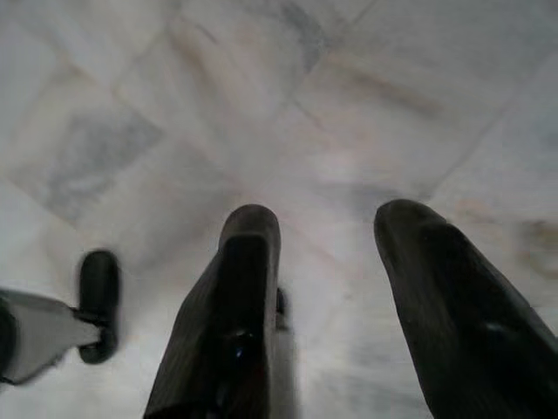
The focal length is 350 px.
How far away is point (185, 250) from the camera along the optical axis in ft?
2.086

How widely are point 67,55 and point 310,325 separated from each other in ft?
2.207

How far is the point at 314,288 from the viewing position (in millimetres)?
619

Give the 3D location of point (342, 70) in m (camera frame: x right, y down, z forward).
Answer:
(0.116, -0.253, 0.652)

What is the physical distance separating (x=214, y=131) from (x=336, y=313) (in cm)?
39.3

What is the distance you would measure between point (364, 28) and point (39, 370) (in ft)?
2.407

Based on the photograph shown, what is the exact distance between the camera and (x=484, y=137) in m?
0.643

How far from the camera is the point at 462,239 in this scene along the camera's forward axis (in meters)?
0.077

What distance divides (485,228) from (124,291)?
2.150 ft

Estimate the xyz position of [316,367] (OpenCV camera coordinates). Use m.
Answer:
(0.064, 0.277, 0.610)

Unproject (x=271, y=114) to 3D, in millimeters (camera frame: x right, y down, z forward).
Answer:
(-15, -170, 649)

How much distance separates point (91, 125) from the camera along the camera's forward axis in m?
0.654

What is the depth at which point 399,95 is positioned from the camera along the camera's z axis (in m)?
0.648

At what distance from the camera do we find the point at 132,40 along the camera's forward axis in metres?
0.665

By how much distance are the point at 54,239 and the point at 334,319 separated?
525mm

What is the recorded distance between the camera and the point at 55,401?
627mm

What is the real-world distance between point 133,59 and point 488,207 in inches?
27.78

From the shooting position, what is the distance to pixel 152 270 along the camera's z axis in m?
0.635
